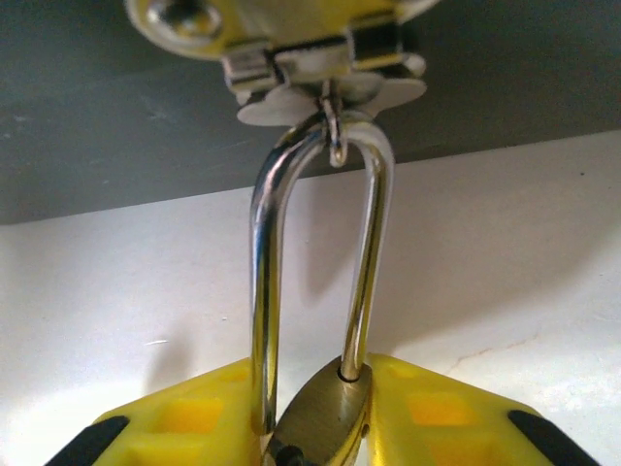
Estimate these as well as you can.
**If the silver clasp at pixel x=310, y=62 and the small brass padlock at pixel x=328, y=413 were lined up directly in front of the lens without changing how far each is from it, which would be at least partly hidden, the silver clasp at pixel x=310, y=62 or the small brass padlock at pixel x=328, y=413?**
the small brass padlock

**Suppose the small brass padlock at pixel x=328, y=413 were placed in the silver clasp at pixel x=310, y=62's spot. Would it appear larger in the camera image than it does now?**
yes

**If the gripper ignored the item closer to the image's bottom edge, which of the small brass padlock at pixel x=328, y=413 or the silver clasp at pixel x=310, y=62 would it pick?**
the silver clasp

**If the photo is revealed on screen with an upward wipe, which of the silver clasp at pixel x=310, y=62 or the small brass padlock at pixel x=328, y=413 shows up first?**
the small brass padlock

